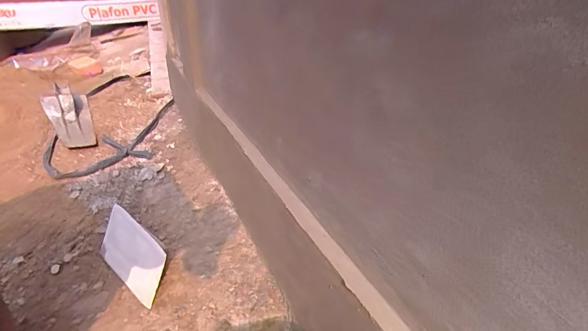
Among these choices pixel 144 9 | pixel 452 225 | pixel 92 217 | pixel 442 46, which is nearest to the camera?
pixel 442 46

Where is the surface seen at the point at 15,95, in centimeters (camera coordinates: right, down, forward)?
(-70.6, -17.8, 90.7)

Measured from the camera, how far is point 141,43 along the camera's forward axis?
5.049 feet

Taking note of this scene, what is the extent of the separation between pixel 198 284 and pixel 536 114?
444mm

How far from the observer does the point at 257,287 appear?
0.460 metres

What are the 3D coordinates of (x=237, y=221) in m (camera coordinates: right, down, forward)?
(-0.090, 0.090, 0.570)

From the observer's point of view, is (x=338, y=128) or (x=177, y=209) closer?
(x=338, y=128)

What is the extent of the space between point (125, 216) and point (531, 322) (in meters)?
0.508

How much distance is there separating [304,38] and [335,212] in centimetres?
16.0

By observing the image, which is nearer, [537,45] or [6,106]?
[537,45]

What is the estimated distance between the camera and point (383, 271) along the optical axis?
26.8cm

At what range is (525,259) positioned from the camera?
166 mm

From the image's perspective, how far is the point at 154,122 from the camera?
84.9cm

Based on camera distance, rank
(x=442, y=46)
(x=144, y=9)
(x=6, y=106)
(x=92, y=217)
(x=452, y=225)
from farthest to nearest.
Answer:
(x=144, y=9) → (x=6, y=106) → (x=92, y=217) → (x=452, y=225) → (x=442, y=46)

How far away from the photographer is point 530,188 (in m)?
0.158

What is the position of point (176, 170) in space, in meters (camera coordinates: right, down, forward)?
(-0.234, 0.011, 0.713)

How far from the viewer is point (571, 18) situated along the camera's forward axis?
0.435 feet

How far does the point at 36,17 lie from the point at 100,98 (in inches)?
42.49

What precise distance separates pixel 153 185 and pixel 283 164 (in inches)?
14.99

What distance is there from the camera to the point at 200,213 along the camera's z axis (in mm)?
606

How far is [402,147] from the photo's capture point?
22.8 cm

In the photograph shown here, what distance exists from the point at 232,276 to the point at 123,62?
1177 millimetres

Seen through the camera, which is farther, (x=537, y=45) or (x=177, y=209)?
(x=177, y=209)
